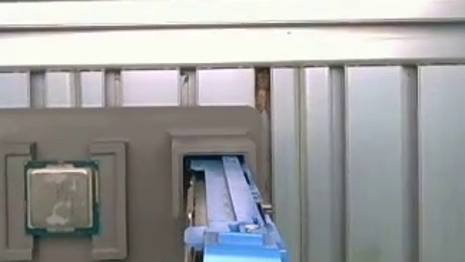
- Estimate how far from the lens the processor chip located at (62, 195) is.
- 28.0 cm
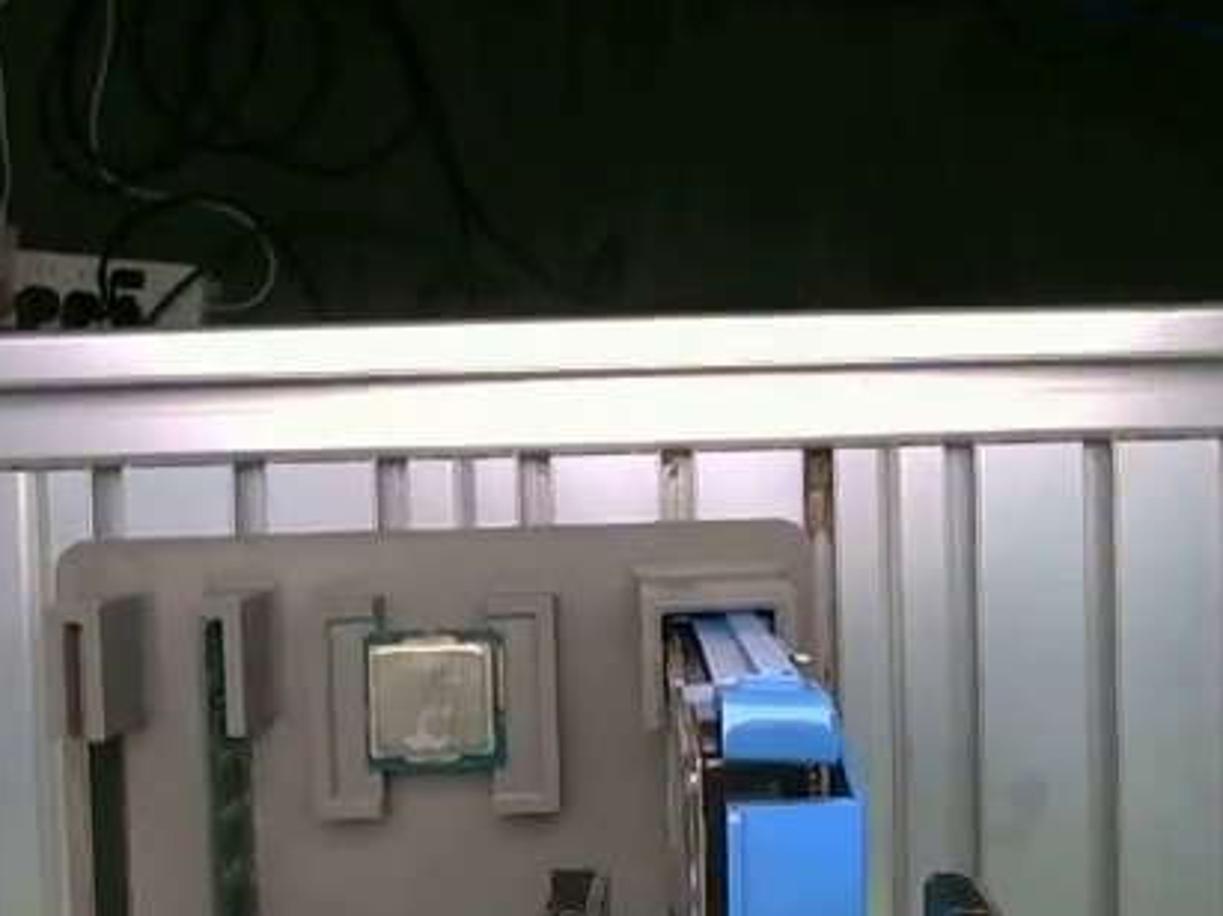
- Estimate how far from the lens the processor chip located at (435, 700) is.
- 30.8 cm
